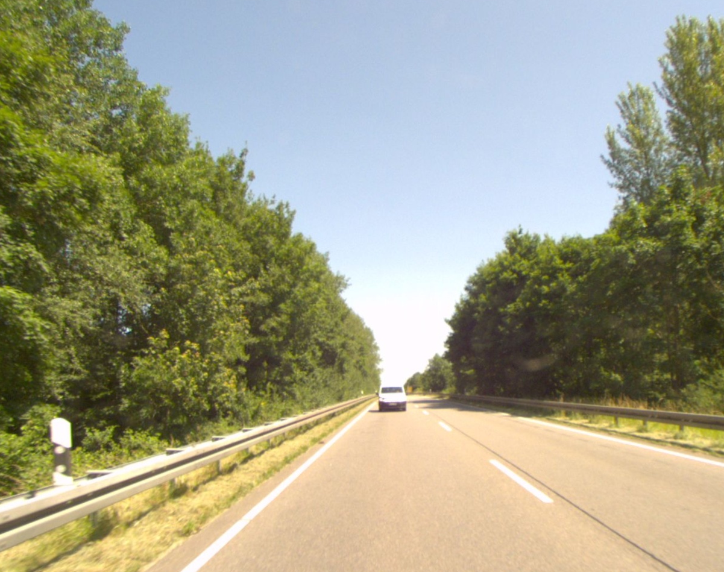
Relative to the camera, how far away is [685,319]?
28.7 meters

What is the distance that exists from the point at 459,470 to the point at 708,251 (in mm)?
18096

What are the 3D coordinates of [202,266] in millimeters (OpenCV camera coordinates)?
(-5123, -495, 18536)

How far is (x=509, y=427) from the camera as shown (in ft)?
65.0

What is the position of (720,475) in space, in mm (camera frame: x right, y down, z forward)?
(6093, 3166, 8560)

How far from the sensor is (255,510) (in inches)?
283

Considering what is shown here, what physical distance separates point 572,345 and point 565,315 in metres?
2.01

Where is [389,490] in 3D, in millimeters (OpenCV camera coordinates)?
(451, 3251, 8324)

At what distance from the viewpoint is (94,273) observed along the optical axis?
1631 centimetres

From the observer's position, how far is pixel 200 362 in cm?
1668

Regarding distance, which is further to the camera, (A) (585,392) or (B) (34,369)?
(A) (585,392)

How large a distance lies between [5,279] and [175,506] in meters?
5.87

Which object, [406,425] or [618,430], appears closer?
[618,430]

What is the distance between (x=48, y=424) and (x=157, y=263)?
28.5 feet

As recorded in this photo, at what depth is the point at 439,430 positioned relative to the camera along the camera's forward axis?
63.6 ft

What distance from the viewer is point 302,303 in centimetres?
3036

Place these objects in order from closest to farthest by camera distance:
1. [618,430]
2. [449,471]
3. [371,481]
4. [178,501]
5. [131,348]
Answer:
1. [178,501]
2. [371,481]
3. [449,471]
4. [618,430]
5. [131,348]

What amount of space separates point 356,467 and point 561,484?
168 inches

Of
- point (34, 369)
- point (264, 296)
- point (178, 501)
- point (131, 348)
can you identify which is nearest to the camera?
point (178, 501)

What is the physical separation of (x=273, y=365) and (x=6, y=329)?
68.7ft

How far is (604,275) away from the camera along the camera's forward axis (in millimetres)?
25204

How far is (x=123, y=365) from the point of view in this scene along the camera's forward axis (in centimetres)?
1886
